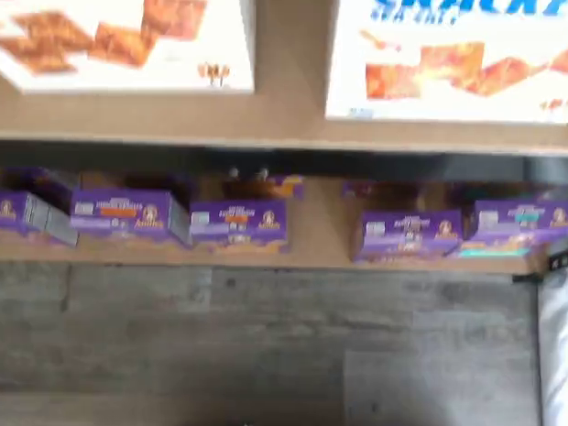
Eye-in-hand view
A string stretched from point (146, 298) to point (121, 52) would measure 80.9cm.
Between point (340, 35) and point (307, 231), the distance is 73.6cm.
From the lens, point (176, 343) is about 101.6cm away.
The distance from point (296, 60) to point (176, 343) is 78.0cm.
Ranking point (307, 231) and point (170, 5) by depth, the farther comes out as point (307, 231).
